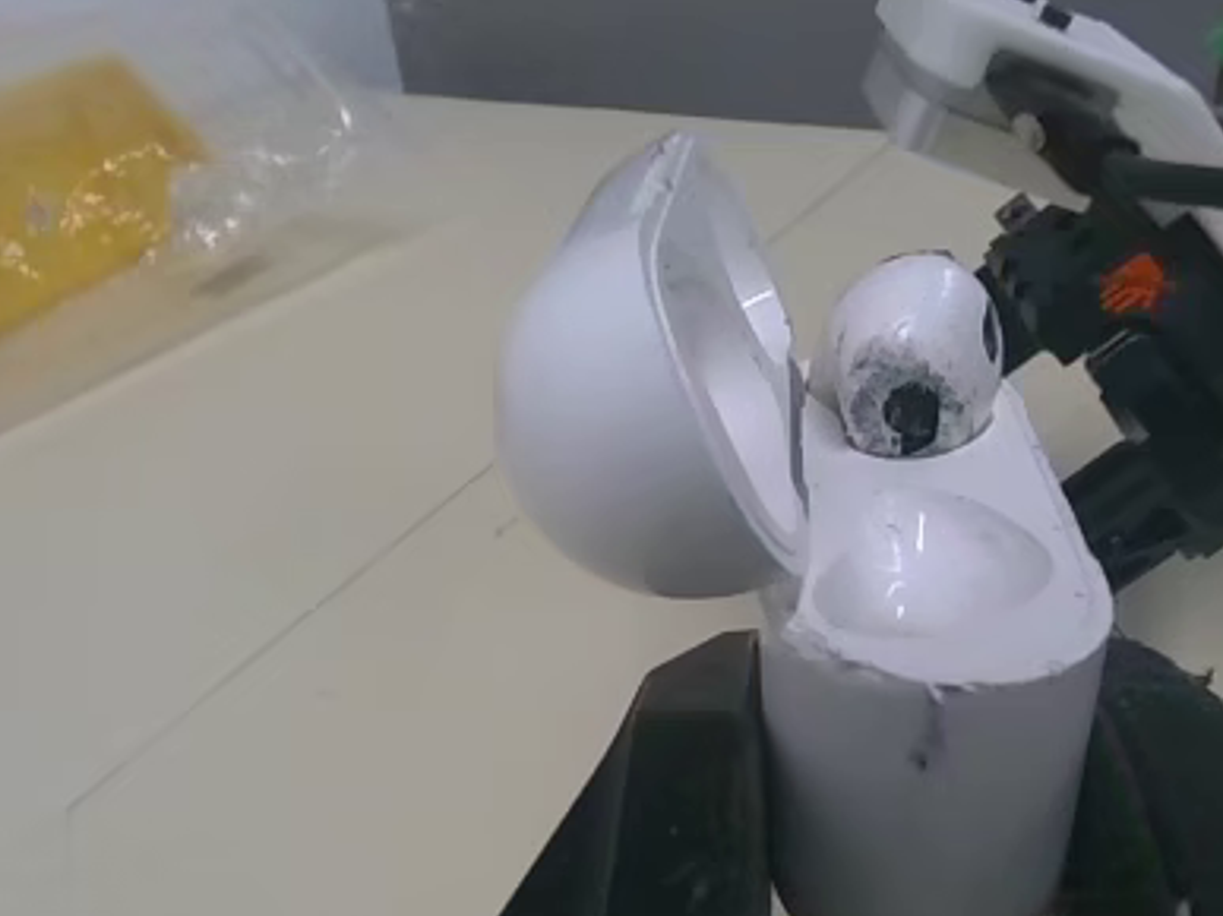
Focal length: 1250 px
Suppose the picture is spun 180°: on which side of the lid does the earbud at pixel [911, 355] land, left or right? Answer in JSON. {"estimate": "left"}
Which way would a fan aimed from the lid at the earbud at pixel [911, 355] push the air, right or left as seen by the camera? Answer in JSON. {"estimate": "right"}
